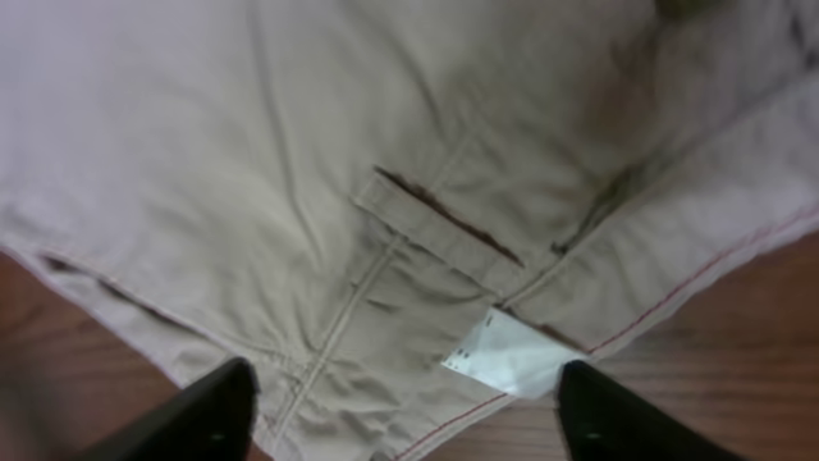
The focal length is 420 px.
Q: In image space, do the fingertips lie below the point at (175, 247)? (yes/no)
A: yes
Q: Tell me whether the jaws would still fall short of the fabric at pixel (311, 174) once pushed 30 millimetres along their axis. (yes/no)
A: yes
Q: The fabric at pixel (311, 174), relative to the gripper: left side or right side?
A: left
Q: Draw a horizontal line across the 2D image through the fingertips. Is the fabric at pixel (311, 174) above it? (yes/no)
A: yes
